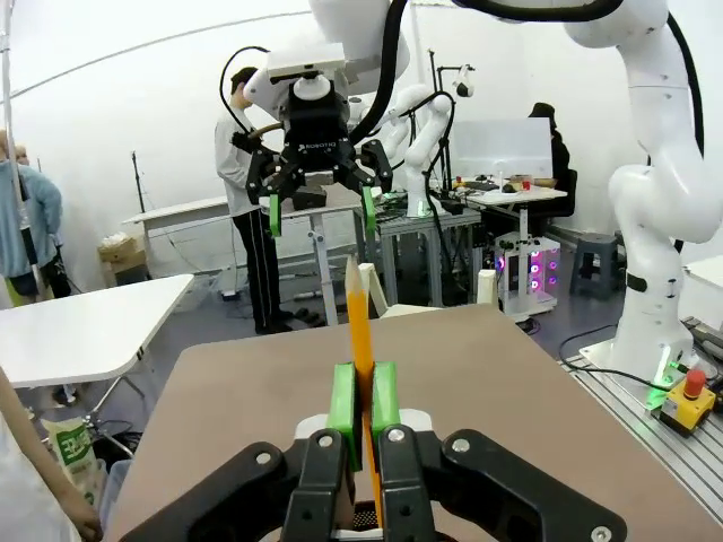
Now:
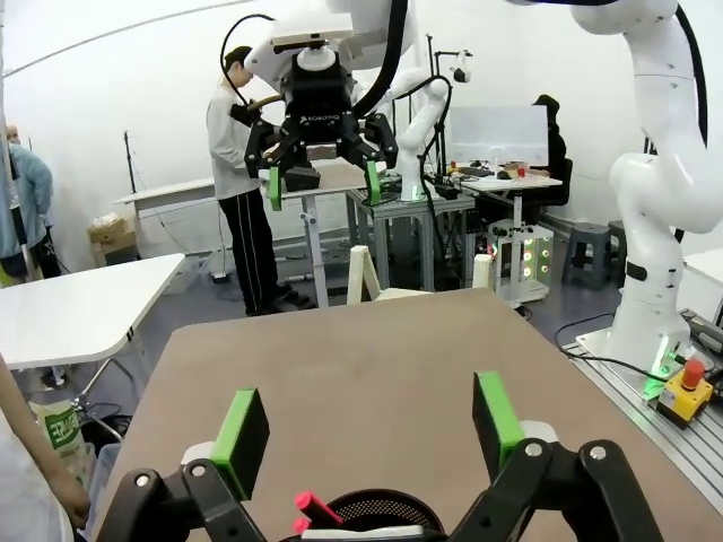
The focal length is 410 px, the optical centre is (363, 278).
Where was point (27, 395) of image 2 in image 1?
[38, 412]
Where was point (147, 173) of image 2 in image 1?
[156, 192]
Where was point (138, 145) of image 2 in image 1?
[146, 164]
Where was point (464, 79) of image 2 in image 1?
[468, 93]
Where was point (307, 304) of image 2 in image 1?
[317, 321]
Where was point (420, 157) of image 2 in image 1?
[425, 173]
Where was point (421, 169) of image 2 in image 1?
[427, 185]
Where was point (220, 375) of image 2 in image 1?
[228, 393]
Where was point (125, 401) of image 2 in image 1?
[136, 418]
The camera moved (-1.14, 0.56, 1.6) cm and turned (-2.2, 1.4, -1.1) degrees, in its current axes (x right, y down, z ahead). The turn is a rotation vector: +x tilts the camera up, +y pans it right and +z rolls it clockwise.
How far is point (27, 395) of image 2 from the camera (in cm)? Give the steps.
In image 1: (38, 412)
Lens distortion: too large to triangulate
Depth by eye ≈ 185.7 cm
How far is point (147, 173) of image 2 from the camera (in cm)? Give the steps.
In image 1: (156, 192)
Lens distortion: too large to triangulate
Depth by eye ≈ 342.9 cm
